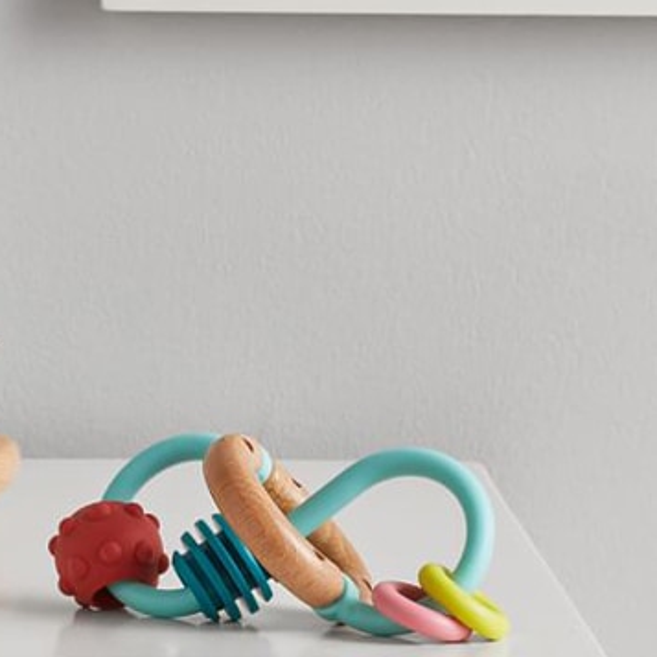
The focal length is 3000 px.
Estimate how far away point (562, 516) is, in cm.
133.1
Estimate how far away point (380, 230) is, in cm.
132.0
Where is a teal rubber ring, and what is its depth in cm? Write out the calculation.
Location: (389, 472)
Edges: (315, 610), (481, 484)
Apparent size = √((481 - 315)² + (610 - 484)²) = 208 px
Physical size ≈ 7.0 cm
Distance from the camera = focal length × physical size / apparent size = 3000 × 7.0 / 208 = 101.0 cm
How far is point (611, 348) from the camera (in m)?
1.324
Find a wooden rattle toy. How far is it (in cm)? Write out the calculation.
Location: (273, 545)
Edges: (59, 527), (486, 560)
Apparent size = √((486 - 59)² + (560 - 527)²) = 428 px
Physical size ≈ 14.5 cm
Distance from the camera = focal length × physical size / apparent size = 3000 × 14.5 / 428 = 101.6 cm
